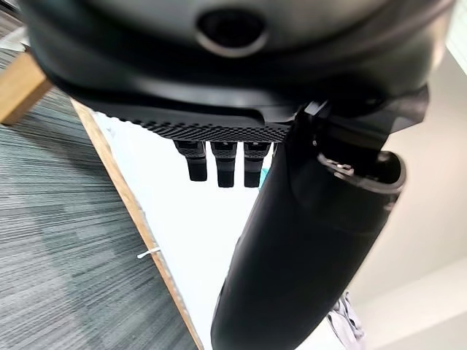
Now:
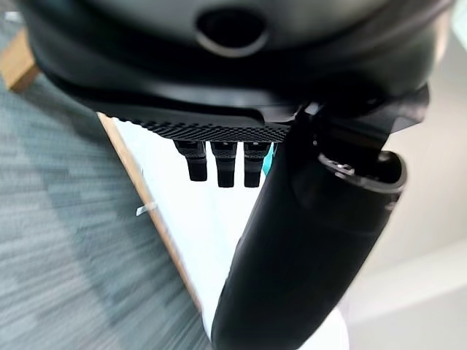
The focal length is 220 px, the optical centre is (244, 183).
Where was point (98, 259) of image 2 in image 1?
[95, 308]
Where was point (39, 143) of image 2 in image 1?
[34, 182]
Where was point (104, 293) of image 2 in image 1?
[102, 348]
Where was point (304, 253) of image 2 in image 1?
on the gripper
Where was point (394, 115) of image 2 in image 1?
on the gripper
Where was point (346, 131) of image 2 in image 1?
on the gripper
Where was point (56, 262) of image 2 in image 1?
[50, 316]
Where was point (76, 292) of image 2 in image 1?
[71, 349]
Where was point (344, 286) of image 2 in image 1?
on the gripper
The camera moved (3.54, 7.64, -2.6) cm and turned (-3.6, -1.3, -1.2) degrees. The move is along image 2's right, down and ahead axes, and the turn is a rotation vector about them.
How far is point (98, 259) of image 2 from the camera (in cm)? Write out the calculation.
Match in image 1: (95, 308)
Lens distortion: small
Corrected for the turn = (95, 308) rotated by (3.6, 1.3, 1.2) degrees = (104, 286)
Disparity in y = 286 - 259 = 27 px
Pixels from centre = 286 - 183 = 103 px
Depth = (focal length * move down - pixels from centre * move ahead) / disparity = (220 * 7.64 - 103 * (-2.6)) / 27 = (1680.8 - (-267.8)) / 27 = 1948.6 / 27 = 72.2 cm
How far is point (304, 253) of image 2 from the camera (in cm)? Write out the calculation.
Match in image 1: it moves with the camera, so can't triangulate
Depth ~ 6.0 cm
